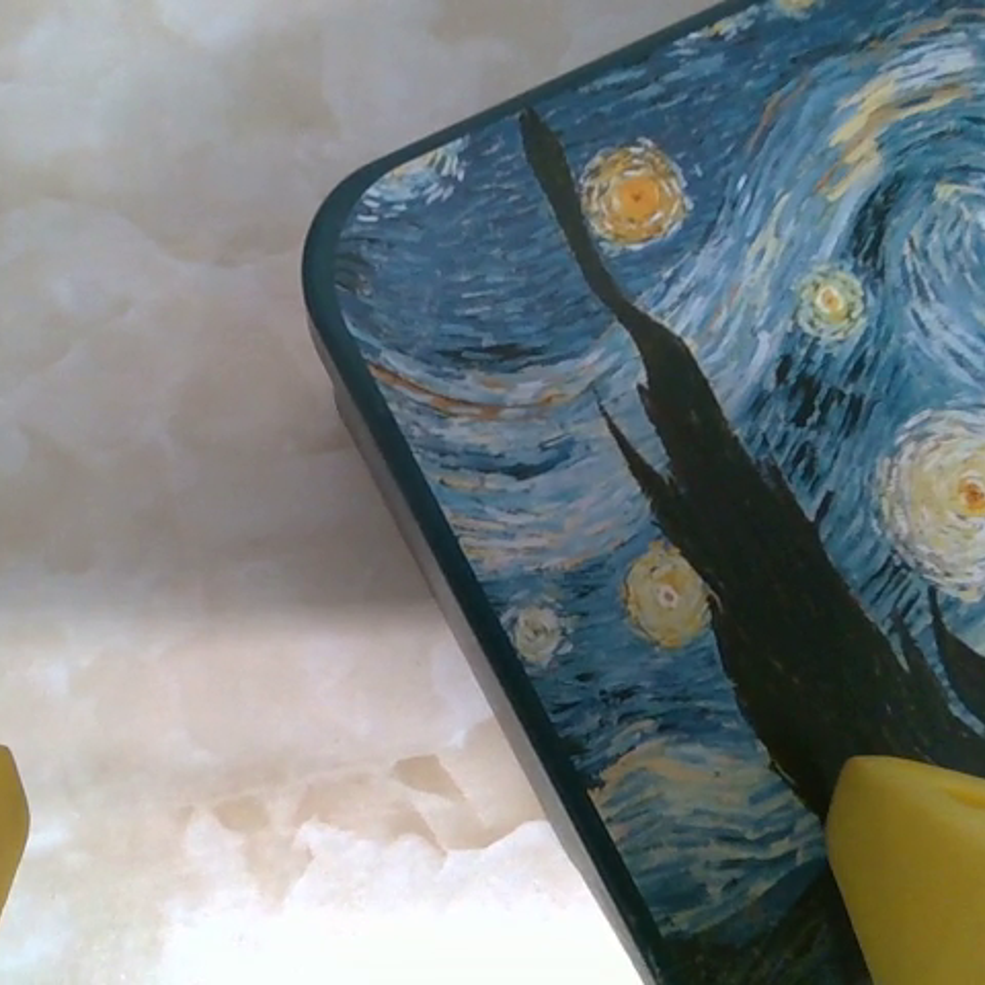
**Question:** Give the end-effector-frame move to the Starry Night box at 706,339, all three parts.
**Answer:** right: 3.3 centimetres; up: 4.7 centimetres; forward: 2.5 centimetres

